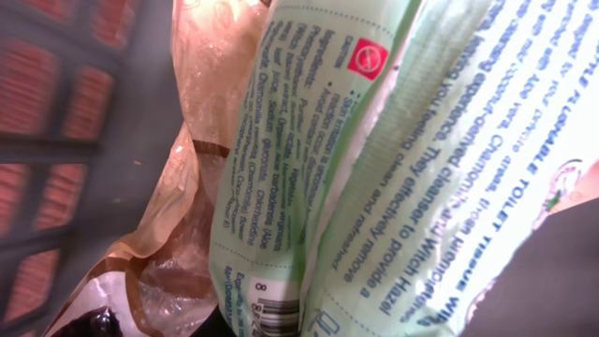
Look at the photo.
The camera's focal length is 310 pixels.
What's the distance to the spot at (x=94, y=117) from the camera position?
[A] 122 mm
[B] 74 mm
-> A
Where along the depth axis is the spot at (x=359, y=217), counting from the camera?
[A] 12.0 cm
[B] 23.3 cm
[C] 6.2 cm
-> C
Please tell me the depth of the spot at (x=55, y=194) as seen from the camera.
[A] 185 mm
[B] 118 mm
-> B
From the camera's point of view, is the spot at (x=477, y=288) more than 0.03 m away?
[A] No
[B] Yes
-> B
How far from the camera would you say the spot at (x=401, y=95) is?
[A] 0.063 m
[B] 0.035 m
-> A
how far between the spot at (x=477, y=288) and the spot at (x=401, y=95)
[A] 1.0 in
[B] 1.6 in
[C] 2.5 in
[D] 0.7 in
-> B
